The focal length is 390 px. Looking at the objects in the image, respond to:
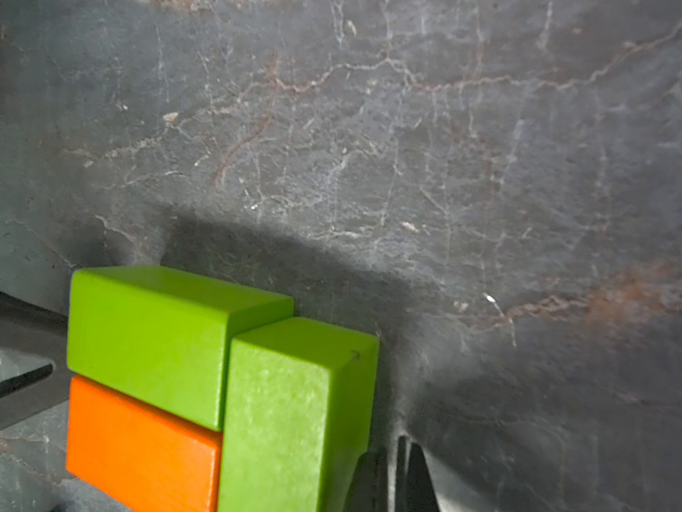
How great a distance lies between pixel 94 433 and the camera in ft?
0.417

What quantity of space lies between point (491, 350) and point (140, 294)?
0.323 feet

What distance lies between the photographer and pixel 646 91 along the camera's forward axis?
3.31 inches

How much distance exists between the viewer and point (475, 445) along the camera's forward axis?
103mm

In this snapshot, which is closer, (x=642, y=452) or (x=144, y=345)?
(x=642, y=452)

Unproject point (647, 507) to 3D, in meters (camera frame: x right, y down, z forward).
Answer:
(0.073, 0.056, 0.085)

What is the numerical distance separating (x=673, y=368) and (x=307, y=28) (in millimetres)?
132

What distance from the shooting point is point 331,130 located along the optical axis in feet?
0.399

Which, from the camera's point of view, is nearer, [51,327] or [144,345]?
[144,345]

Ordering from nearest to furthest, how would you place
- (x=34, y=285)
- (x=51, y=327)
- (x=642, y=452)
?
(x=642, y=452), (x=51, y=327), (x=34, y=285)

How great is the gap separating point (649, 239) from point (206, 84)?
0.142 metres

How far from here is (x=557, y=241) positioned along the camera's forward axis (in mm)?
93

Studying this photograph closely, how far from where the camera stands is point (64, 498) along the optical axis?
0.614 feet

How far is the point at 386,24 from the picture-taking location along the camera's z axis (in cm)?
11.3

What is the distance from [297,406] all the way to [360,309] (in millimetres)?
35

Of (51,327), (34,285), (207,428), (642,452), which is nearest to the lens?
(642,452)

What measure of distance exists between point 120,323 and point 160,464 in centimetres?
3.9

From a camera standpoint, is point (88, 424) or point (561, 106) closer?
point (561, 106)

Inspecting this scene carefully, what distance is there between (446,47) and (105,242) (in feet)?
0.484

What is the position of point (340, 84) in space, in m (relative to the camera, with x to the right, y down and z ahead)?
(0.001, -0.048, 0.120)

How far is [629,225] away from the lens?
86 millimetres

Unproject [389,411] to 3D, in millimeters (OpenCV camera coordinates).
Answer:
(15, 43, 114)

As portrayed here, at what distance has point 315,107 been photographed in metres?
0.124
